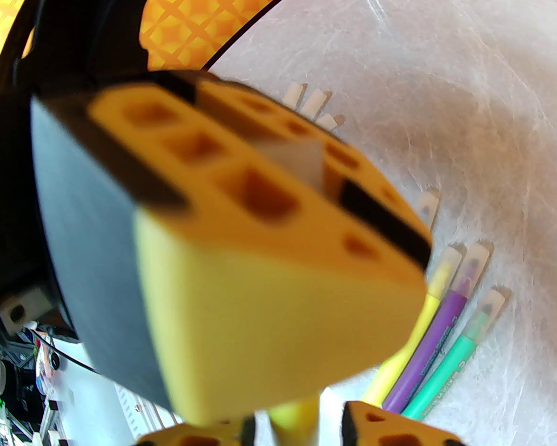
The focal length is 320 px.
lens-to-point 60,411 distance:
486 mm
depth reading for point 369,8:
351 mm
Euclidean point 456,350–point 369,8:
423 mm
estimated depth of point 456,350:
167 mm
